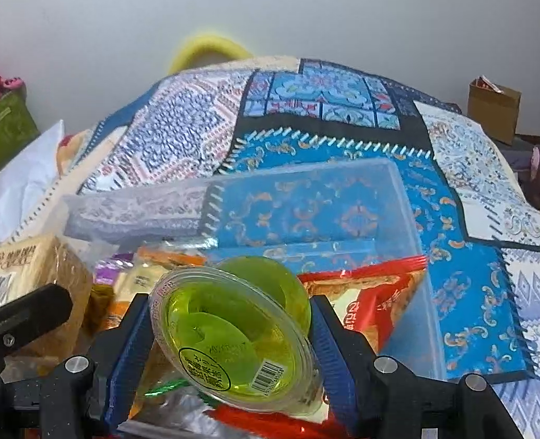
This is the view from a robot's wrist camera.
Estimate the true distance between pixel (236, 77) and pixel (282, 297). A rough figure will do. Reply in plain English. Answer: The actual distance between pixel (236, 77) and pixel (282, 297) is close to 15 in.
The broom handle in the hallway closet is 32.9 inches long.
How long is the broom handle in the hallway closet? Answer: The broom handle is 32.9 inches long.
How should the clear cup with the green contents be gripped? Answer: Gently, by its sides, without crushing it.
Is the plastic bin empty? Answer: No, there are several packaged items inside it.
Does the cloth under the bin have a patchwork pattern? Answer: Yes, it does.
